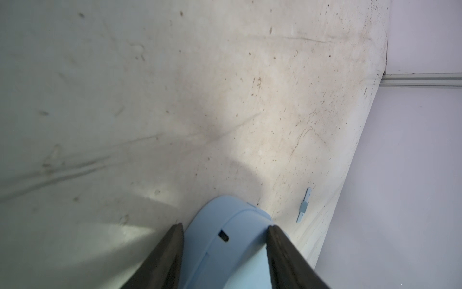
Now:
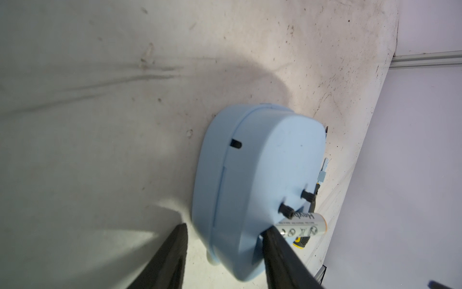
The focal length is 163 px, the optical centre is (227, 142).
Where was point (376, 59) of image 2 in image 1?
[363, 82]
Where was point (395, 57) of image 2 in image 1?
[385, 75]
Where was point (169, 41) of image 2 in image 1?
[85, 135]
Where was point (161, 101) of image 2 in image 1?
[78, 199]
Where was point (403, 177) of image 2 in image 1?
[391, 196]
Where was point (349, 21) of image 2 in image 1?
[329, 56]
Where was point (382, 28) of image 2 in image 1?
[369, 53]
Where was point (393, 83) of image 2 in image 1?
[382, 101]
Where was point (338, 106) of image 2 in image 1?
[321, 136]
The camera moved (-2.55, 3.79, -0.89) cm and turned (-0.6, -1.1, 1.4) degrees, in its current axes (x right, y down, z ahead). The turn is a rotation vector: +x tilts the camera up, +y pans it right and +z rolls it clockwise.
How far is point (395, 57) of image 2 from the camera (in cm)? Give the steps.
Match in image 1: (385, 75)
Lens distortion: small, but non-square pixels can throw off triangulation
Depth by eye ≈ 55.8 cm
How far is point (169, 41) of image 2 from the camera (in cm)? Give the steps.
Match in image 1: (85, 135)
Lens distortion: small, but non-square pixels can throw off triangulation
Depth by eye ≈ 6.8 cm
